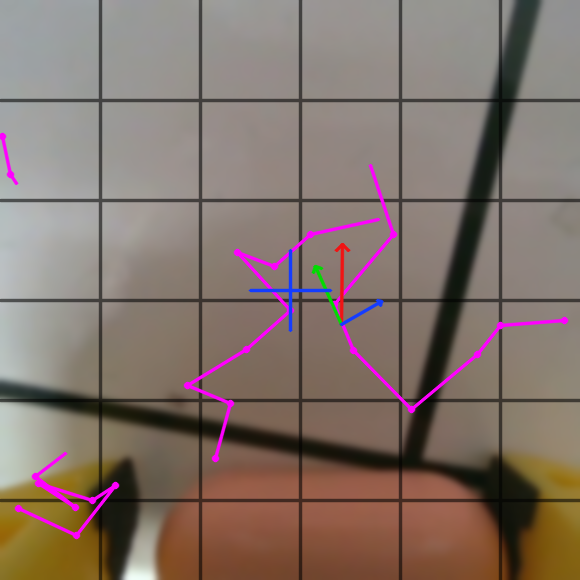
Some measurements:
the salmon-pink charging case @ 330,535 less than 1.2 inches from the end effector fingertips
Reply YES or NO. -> YES.
